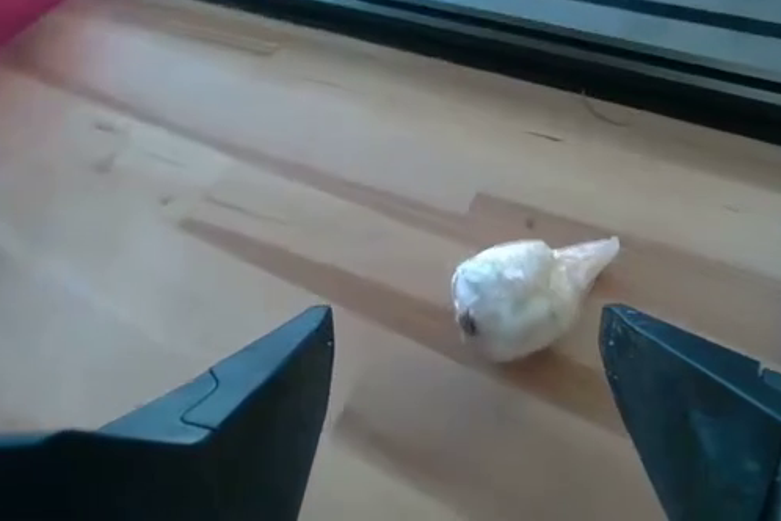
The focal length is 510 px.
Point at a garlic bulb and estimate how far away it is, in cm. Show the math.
Location: (521, 297)
Edge pixels: (534, 240), (538, 350)
Apparent size = sqrt((538 - 534)**2 + (350 - 240)**2) = 110 px
Physical size ~ 3.5 cm
Distance = focal length * physical size / apparent size = 510 * 3.5 / 110 = 16.2 cm
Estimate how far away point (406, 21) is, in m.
0.26
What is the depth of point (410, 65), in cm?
26.7
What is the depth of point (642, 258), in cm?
19.3
